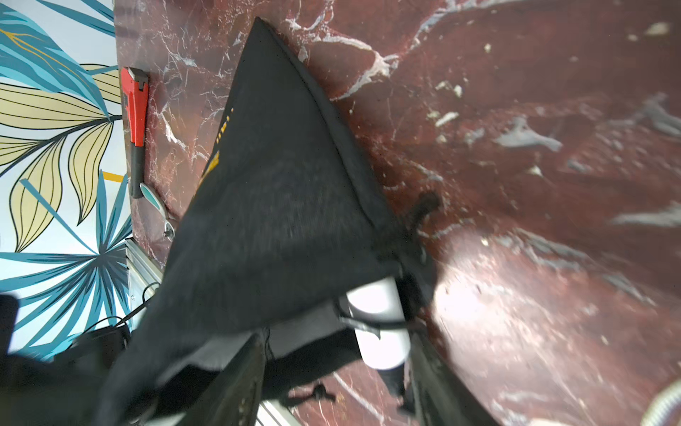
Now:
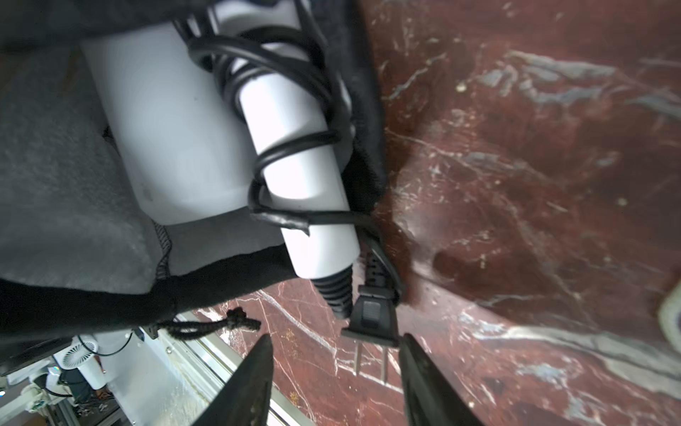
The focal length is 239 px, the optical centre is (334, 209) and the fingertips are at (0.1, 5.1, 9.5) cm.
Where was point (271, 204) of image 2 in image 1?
[351, 311]
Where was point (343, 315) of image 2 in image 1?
[397, 394]
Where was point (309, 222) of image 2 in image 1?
[379, 329]
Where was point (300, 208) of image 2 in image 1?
[374, 319]
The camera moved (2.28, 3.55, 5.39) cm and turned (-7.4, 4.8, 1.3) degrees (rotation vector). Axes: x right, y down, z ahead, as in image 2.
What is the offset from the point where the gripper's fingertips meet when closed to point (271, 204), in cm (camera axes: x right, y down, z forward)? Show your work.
Match in image 1: (351, 311)
Lens distortion: small, but non-square pixels can throw off triangulation
Depth ≈ 9.9 cm
Right of the camera = (x - centre x) * depth / focal length = (271 - 334) * 9.9 / 239 = -2.6 cm
Down from the camera = (y - centre y) * depth / focal length = (204 - 209) * 9.9 / 239 = -0.2 cm
Offset = (right, down, depth) - fingertips = (-2.6, -0.2, 9.9) - (0.1, 5.1, 9.5) = (-2.7, -5.3, 0.4) cm
Is that point where the fingertips would close? no
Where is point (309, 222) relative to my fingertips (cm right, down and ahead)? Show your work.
Match in image 1: (379, 329)
Lens distortion: small, but non-square pixels can throw off triangulation
Depth ≈ 9.4 cm
Right of the camera = (x - centre x) * depth / focal length = (309 - 334) * 9.4 / 239 = -1.0 cm
Down from the camera = (y - centre y) * depth / focal length = (222 - 209) * 9.4 / 239 = 0.5 cm
Offset = (right, down, depth) - fingertips = (-1.0, 0.5, 9.4) - (0.1, 5.1, 9.5) = (-1.1, -4.6, -0.1) cm
Is that point where the fingertips would close? no
